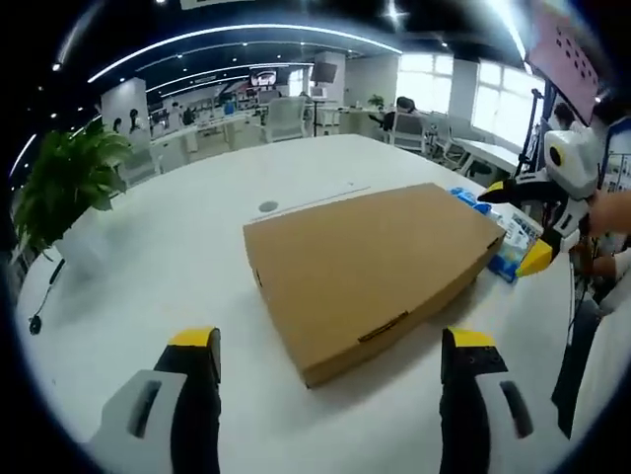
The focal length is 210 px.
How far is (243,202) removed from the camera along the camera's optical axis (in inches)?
16.80

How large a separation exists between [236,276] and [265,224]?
0.110 m

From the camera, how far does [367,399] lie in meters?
0.152

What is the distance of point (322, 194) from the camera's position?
458 mm

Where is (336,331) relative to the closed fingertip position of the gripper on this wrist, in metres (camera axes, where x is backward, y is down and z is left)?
(0.003, 0.006, -0.008)

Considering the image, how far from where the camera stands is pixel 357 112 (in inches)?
126.53

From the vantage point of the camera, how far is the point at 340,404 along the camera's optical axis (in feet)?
0.489

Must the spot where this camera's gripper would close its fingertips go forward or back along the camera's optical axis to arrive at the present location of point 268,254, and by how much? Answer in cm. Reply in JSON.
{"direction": "forward", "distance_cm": 5.0}

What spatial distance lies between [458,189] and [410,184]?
16.5 cm

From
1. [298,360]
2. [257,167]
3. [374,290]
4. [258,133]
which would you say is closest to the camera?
[298,360]

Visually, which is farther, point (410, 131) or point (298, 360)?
point (410, 131)

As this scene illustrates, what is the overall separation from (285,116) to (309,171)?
1.953 meters

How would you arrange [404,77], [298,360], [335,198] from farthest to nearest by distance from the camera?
[404,77]
[335,198]
[298,360]

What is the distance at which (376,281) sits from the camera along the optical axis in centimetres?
15.2

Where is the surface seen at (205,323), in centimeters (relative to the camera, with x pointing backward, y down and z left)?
(-20.7, 10.0, 14.8)

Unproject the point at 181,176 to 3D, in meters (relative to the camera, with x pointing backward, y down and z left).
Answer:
(-0.605, -0.237, 0.538)

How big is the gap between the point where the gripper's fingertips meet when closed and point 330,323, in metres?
0.005

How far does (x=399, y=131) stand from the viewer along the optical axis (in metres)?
2.301

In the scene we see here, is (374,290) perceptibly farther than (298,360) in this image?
Yes

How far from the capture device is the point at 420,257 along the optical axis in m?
0.171

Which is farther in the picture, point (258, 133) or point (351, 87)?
point (351, 87)

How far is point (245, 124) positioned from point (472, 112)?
422.8cm

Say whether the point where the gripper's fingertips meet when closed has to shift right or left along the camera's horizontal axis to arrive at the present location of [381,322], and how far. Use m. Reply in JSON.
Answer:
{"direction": "right", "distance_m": 0.037}

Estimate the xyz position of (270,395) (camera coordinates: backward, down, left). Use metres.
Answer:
(-0.152, 0.147, 0.054)

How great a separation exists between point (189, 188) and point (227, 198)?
199 mm

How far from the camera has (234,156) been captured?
731 mm
